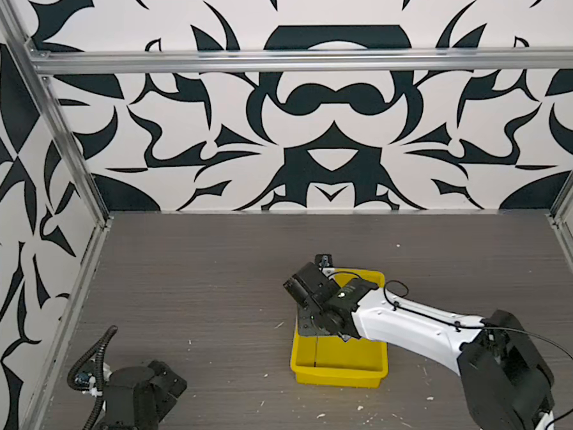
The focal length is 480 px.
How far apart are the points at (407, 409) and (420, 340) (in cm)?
35.7
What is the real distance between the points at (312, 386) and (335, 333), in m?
0.259
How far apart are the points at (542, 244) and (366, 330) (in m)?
0.740
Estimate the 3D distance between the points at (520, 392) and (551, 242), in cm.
77.9
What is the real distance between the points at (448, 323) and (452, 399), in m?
0.396
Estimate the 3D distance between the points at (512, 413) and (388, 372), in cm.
35.9
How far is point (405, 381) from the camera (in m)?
0.945
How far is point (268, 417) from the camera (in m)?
0.907
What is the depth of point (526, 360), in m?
0.560
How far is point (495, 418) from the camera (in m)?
0.549
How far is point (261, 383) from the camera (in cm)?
94.7
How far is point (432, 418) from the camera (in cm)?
90.5
